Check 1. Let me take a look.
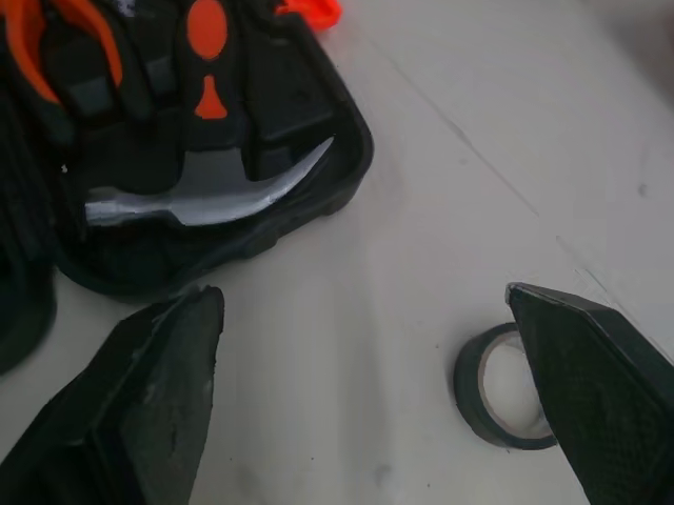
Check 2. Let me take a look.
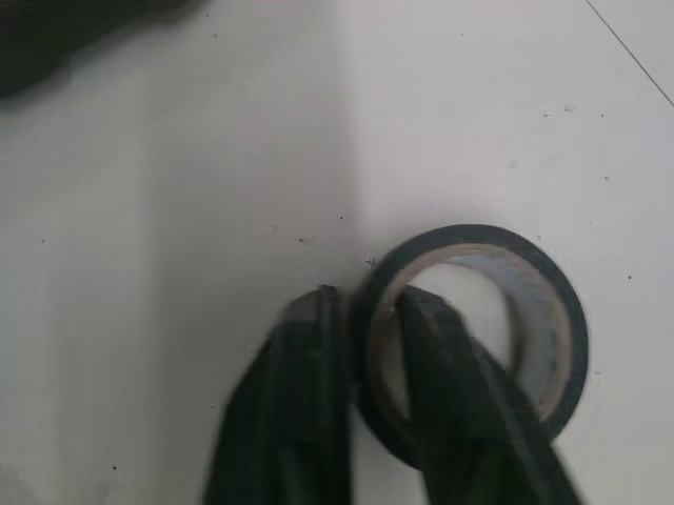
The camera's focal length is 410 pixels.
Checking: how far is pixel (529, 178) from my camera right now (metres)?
0.106 meters
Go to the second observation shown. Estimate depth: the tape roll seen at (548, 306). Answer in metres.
0.090 meters
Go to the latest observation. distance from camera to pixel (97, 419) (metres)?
0.093 meters
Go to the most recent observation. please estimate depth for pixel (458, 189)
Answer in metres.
0.105 meters
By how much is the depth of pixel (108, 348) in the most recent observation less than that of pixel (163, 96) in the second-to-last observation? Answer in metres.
0.105 meters
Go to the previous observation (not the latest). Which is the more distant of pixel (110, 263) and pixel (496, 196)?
pixel (496, 196)
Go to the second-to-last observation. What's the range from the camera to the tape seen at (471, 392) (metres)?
0.170 meters
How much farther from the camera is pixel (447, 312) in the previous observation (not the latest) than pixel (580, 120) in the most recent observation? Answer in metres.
0.083 meters
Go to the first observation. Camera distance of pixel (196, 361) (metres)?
0.080 meters
